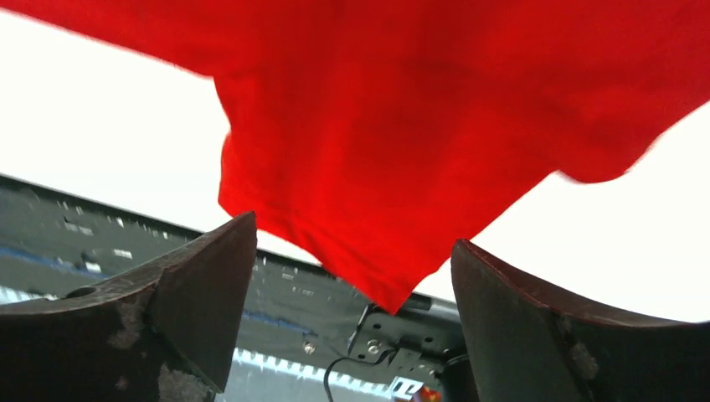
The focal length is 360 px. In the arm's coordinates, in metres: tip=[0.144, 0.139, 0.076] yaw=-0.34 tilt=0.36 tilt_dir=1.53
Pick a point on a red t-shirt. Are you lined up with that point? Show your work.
Red t-shirt: pixel (410, 105)
Spot straight below the gripper: (364, 174)
Offset right in the image ≈ 0.022 m
Offset up in the image ≈ 0.040 m
Image right, in the arm's axes = (cos(yaw), sin(yaw)) = (cos(-0.34), sin(-0.34)) = (0.943, -0.333)
Image up, in the arm's axes = (-sin(yaw), cos(yaw)) = (0.333, 0.943)
Move = offset right × image right + offset up × image up = 0.022 × (0.943, -0.333) + 0.040 × (0.333, 0.943) = (0.034, 0.030) m
Target = tip + move = (0.144, 0.139) + (0.034, 0.030) = (0.178, 0.169) m
Length of the move = √(0.034² + 0.030²) = 0.045 m
Lined up (within 0.02 m)? 0.045 ≥ 0.02, so no
